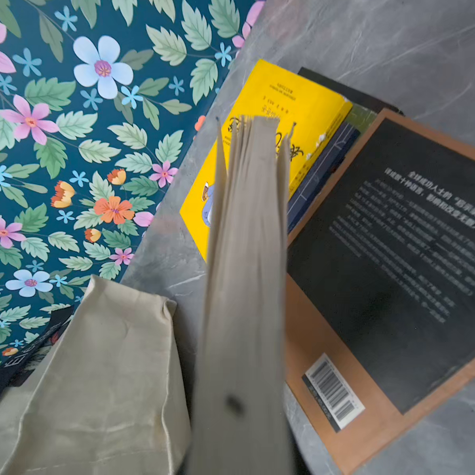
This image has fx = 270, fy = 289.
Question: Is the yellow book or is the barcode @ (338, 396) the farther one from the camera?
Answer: yellow book

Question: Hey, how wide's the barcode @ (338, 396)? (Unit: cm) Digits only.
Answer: 2.3

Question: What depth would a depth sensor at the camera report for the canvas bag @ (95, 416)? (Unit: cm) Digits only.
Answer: 28.0

